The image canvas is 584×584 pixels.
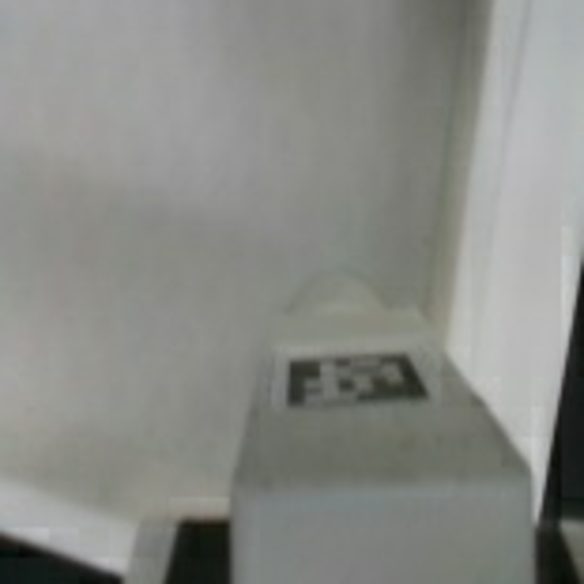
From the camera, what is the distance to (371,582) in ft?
0.20

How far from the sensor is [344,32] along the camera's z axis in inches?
5.88

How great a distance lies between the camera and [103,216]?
15.9 cm

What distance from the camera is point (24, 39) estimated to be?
0.15 meters

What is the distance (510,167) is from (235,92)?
0.07 metres

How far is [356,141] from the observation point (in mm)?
153

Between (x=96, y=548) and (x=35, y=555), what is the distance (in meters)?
0.04

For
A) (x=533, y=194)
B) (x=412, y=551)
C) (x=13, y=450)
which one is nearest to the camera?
(x=412, y=551)

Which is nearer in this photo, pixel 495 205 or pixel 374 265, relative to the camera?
pixel 495 205

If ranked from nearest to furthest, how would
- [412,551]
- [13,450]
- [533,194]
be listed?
[412,551] < [533,194] < [13,450]

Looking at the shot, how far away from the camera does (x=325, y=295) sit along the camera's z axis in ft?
0.51

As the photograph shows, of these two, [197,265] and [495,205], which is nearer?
[495,205]

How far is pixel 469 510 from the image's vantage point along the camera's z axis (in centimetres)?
6.0

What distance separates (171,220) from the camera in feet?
0.52

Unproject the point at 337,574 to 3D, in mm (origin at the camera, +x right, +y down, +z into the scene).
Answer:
(5, 16, 61)

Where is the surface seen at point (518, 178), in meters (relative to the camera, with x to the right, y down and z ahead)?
(0.048, -0.014, 0.125)

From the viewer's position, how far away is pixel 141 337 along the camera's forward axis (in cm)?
16.3

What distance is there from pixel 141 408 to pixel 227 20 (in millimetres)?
63

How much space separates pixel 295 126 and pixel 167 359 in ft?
0.16

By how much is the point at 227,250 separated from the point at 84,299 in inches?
1.53

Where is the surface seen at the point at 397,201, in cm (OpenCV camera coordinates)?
(2.8, -1.3, 15.4)

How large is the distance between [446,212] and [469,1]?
29 mm

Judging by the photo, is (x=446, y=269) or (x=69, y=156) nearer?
(x=446, y=269)
